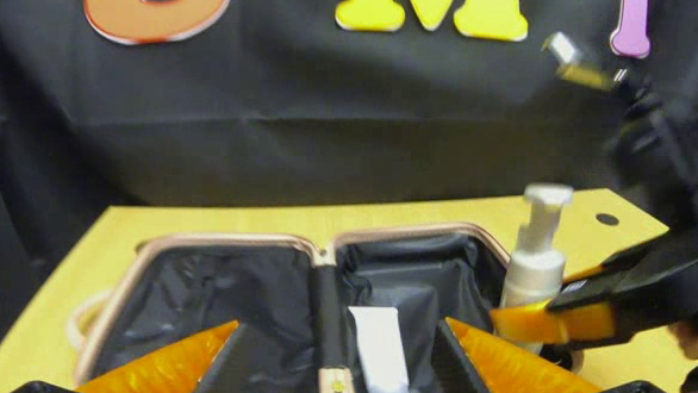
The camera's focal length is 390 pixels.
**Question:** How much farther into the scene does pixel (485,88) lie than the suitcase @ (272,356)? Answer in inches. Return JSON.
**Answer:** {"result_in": 9.7}

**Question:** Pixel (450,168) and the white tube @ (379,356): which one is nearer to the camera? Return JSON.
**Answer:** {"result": "white tube @ (379,356)"}

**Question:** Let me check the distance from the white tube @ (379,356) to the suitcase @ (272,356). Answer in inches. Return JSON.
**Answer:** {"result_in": 4.1}

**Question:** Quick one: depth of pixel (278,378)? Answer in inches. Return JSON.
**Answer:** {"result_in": 11.3}

